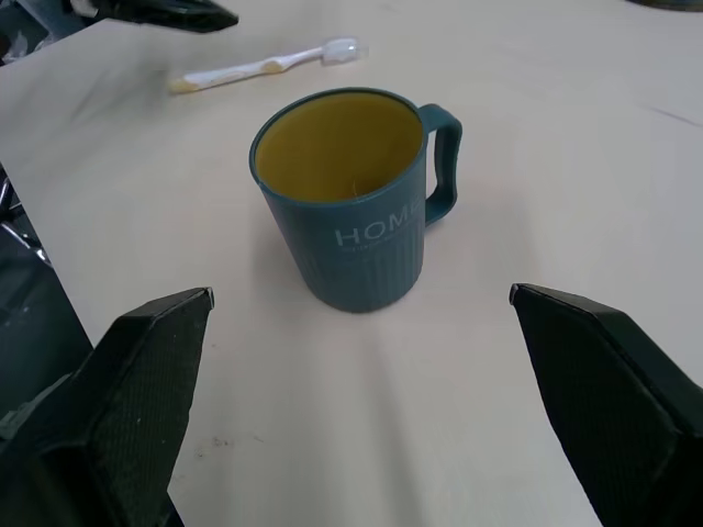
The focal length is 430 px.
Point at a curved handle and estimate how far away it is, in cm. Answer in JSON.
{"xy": [437, 120], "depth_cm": 20.7}
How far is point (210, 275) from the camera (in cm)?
27.5
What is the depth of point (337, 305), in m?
0.238
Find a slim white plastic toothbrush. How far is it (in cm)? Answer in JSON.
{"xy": [337, 49], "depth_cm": 40.0}
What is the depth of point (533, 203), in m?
0.266
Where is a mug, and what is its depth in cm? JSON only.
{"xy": [337, 165], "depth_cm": 23.2}
